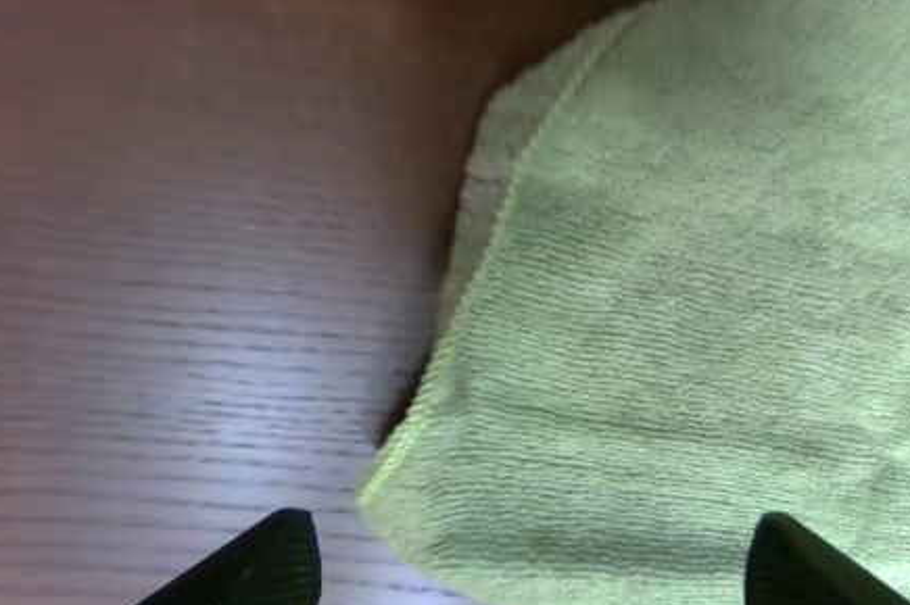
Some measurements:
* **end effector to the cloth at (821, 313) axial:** 0.095m
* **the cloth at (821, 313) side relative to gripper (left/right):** right
